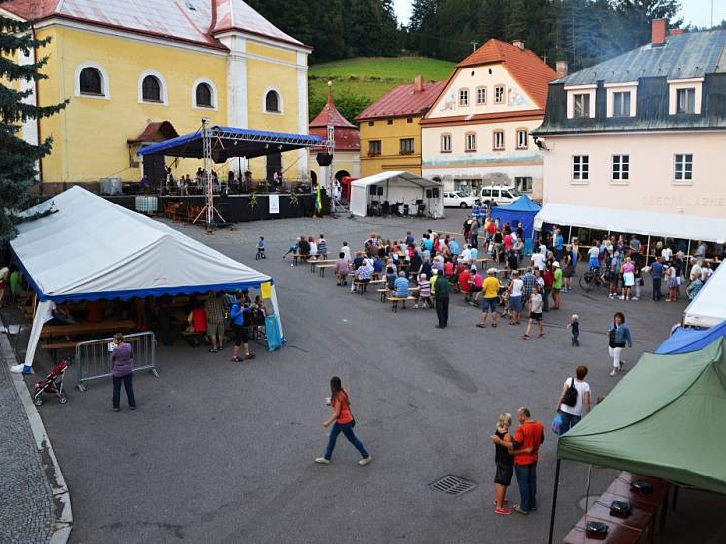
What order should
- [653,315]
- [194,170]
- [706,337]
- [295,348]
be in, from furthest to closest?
[194,170]
[653,315]
[295,348]
[706,337]

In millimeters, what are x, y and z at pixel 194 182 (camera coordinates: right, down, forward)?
(-8442, -4498, 35809)

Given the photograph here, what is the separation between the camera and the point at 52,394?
13.0 metres

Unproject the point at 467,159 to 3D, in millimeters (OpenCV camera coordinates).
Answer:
(6989, -7553, 47635)

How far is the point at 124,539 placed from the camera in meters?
8.13

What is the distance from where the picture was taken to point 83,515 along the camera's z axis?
343 inches

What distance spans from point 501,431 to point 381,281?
13.6 meters

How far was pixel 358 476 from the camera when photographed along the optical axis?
9.67 meters

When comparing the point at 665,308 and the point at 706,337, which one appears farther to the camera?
the point at 665,308

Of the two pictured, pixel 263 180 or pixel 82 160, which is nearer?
pixel 82 160

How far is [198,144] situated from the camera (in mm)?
34048

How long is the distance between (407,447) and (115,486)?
4.10 metres

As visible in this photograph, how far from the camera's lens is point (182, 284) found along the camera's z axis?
15446mm

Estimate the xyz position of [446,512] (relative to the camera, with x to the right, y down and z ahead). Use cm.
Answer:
(101, 292, 862)

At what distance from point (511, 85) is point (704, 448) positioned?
40539 millimetres

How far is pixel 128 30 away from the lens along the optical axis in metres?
37.2

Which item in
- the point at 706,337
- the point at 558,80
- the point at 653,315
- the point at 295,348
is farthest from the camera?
the point at 558,80

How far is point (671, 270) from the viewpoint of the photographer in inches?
861

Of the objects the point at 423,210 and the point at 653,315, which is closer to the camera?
the point at 653,315

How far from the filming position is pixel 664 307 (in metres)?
21.0

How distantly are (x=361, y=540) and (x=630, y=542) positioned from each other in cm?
286

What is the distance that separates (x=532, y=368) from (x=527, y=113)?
3275cm

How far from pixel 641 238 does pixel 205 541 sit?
2423cm
